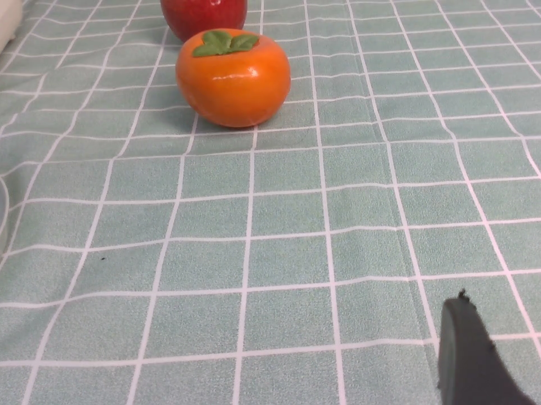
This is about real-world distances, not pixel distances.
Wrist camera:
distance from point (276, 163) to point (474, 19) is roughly 11.9 inches
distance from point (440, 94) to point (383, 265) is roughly 7.7 inches
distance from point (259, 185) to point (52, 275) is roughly 5.3 inches
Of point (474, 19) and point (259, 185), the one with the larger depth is point (474, 19).
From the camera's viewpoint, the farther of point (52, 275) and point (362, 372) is point (52, 275).
